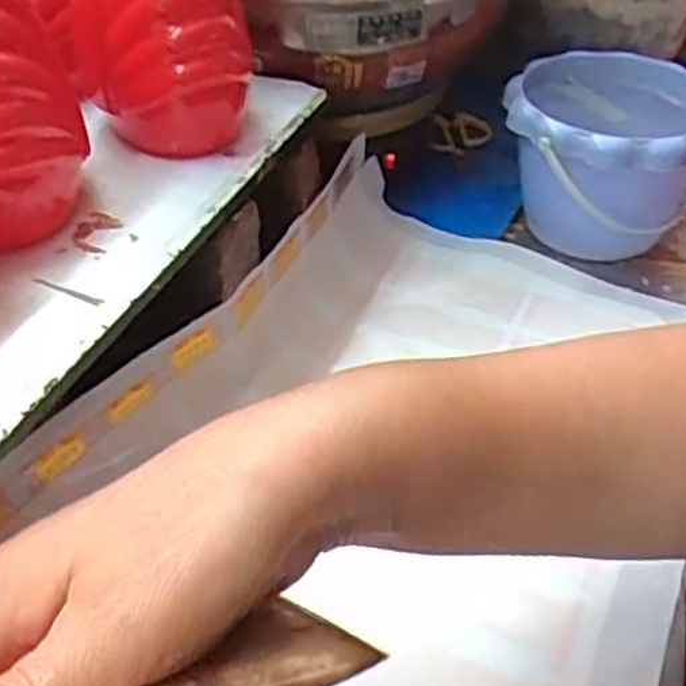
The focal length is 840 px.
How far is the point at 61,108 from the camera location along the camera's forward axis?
409mm

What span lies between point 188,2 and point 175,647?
33.2 centimetres

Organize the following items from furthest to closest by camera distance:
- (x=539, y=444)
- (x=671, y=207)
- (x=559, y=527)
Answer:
1. (x=671, y=207)
2. (x=559, y=527)
3. (x=539, y=444)

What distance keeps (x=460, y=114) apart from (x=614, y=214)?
240 mm

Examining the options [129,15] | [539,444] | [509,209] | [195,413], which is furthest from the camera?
[509,209]

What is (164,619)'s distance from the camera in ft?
0.654

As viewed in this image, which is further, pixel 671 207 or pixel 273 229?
pixel 671 207

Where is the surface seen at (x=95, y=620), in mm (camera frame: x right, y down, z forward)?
(-57, 64, 197)

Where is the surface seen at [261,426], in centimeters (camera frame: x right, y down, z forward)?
(-2.2, 2.3, 22.9)

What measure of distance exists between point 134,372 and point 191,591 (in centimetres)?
25.9

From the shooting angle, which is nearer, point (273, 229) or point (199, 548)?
point (199, 548)

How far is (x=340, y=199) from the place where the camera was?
1.981ft

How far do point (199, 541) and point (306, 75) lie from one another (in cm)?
42.8

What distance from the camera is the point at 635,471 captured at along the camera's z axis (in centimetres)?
28.9

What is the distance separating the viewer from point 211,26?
433 mm

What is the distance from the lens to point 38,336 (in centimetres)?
37.2

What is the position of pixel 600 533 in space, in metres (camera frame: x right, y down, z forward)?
(0.094, 0.070, 0.305)

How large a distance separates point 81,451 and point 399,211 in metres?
0.333

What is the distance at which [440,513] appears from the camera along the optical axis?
26.5cm

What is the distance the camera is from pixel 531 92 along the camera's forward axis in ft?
2.237

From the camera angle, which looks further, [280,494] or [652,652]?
[652,652]

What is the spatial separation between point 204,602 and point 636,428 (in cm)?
16.1

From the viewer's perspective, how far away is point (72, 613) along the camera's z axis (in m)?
0.202
